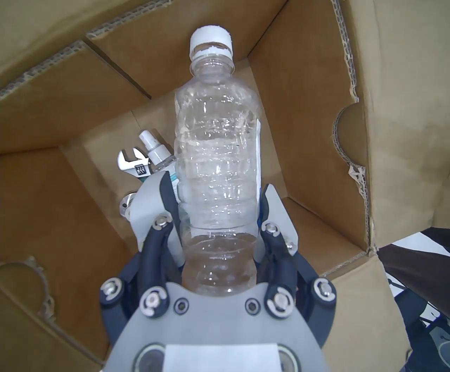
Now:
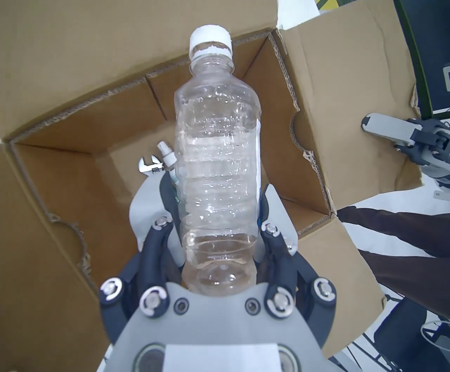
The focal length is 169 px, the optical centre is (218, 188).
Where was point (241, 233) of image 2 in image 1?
moved
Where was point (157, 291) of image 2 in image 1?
on the gripper
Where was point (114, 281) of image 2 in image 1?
on the gripper
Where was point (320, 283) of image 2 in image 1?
on the gripper
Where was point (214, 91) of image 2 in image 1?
moved
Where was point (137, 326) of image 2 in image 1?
on the gripper
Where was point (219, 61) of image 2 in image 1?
moved
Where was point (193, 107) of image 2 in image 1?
moved
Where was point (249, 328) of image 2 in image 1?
on the gripper
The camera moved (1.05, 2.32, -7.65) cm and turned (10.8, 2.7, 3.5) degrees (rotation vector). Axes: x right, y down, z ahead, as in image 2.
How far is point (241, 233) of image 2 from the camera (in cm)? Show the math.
Match in image 1: it moved, so can't triangulate
Depth ≈ 10.4 cm
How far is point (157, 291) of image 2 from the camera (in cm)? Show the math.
Match in image 1: it moves with the camera, so can't triangulate
Depth ≈ 6.0 cm
